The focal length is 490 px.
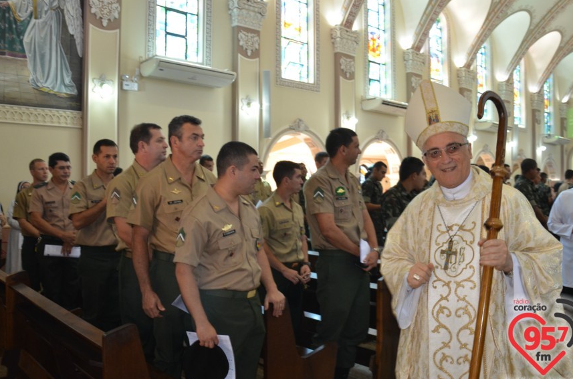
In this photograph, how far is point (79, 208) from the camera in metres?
3.47

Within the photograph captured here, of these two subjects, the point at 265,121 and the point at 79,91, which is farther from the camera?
the point at 265,121

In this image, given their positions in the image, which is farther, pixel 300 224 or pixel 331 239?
pixel 300 224

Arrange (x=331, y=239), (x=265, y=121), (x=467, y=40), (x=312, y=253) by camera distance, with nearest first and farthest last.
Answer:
(x=331, y=239), (x=312, y=253), (x=265, y=121), (x=467, y=40)

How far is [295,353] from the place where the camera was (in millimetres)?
2502

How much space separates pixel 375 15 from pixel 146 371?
11.7 m

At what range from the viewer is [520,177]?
19.4 feet

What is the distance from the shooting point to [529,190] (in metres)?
5.59

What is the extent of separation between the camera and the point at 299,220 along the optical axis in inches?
142

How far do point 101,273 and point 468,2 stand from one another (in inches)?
517

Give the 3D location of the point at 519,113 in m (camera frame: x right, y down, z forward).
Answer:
(8.25, -2.70, 17.35)

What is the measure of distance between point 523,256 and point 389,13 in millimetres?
11690

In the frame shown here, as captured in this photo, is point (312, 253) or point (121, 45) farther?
point (121, 45)

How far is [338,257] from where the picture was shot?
10.0 feet

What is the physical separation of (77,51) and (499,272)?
7446mm

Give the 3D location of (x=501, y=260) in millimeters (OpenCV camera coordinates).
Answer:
(665, 219, 1521)

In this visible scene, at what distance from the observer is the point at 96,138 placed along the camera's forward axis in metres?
7.53

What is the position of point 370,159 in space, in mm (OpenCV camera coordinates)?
(2571, -926, 15089)

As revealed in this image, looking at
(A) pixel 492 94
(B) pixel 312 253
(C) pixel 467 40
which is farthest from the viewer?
(C) pixel 467 40

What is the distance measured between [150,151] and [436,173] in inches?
72.1

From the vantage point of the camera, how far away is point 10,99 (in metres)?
6.99

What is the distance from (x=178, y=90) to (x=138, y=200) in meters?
6.39

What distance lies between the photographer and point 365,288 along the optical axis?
10.2 feet
